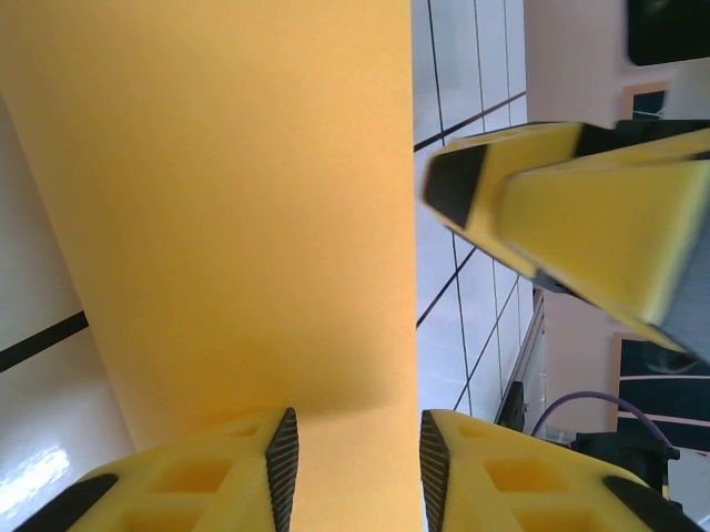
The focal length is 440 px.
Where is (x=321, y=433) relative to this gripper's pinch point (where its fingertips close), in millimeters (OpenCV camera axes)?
(-9, 4, 6)

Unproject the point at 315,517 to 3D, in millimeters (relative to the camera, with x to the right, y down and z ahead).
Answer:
(-9, 61, 107)

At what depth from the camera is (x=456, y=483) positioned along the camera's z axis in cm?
6.5

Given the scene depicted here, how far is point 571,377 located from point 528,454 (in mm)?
755

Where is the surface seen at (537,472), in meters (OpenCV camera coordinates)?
(0.029, 0.032, 0.069)

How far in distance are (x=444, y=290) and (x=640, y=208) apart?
0.220 metres

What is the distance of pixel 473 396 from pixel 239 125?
35.1 cm

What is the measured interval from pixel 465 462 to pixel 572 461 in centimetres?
1.7

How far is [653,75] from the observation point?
52.1 cm

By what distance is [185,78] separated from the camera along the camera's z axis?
0.076m

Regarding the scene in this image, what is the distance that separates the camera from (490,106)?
1.261ft

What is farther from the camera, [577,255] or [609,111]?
[609,111]

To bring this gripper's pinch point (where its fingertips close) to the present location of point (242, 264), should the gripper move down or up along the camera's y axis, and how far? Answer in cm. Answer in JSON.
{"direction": "up", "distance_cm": 3.5}

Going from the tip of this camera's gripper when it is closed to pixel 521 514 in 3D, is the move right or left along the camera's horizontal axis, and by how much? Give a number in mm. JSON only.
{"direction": "right", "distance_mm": 20}

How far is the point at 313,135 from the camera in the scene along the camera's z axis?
0.081 meters

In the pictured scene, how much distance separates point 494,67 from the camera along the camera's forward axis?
0.389 metres

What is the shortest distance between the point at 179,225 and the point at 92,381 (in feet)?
0.163

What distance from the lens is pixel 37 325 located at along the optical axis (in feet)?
0.304

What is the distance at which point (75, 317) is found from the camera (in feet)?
0.326

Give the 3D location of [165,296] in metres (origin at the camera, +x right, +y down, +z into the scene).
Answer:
(-0.037, 0.006, 0.087)

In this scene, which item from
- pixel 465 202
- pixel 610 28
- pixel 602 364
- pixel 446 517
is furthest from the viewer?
pixel 602 364

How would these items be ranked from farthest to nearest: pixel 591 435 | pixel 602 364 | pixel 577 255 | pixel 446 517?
1. pixel 602 364
2. pixel 591 435
3. pixel 577 255
4. pixel 446 517

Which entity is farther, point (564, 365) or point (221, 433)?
point (564, 365)

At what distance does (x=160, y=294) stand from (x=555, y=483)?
77 millimetres

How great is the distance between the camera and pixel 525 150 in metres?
0.144

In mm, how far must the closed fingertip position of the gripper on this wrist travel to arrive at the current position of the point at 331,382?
11

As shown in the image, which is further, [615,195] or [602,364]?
[602,364]
